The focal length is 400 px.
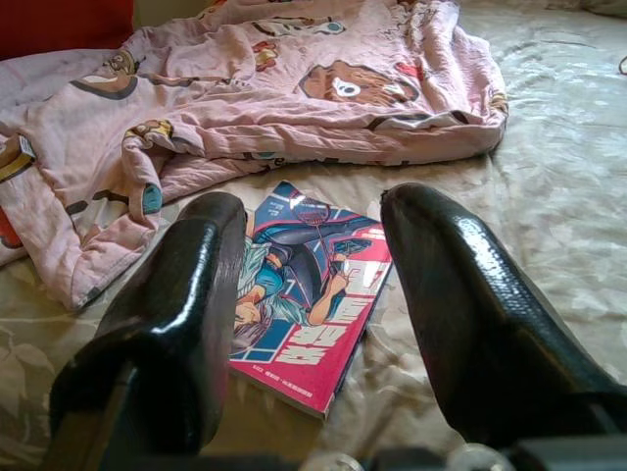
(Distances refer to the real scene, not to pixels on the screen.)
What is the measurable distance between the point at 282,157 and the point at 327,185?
0.069m

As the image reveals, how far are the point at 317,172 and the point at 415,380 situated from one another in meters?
0.293

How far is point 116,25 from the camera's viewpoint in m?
0.769

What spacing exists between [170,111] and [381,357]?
412 mm

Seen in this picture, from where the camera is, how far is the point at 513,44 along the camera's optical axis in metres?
0.943

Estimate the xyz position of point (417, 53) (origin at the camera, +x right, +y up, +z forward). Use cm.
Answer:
(22.9, 37.1, 81.3)

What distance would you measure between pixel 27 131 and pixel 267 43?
54.1 cm

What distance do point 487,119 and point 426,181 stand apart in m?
0.140

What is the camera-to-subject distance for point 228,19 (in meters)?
0.915

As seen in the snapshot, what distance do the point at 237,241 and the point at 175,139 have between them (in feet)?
1.361

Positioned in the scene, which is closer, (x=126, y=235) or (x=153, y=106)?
(x=126, y=235)

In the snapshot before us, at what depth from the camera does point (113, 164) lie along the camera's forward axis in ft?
1.423

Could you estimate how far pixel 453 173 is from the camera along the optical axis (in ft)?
1.698

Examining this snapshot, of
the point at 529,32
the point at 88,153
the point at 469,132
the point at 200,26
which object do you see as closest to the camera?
the point at 88,153

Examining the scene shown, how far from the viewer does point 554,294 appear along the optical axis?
1.209 feet

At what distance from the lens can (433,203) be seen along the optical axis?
77 millimetres

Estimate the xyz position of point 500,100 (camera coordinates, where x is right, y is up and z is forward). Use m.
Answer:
(0.306, 0.208, 0.618)

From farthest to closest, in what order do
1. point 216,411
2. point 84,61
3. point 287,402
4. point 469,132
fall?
1. point 84,61
2. point 469,132
3. point 287,402
4. point 216,411

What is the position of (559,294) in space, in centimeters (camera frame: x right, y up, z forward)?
(24.0, -6.0, 36.9)

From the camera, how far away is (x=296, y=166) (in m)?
0.520

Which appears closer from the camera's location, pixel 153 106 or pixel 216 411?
pixel 216 411

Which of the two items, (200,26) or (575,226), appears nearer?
(575,226)

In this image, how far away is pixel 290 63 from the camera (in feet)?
2.506
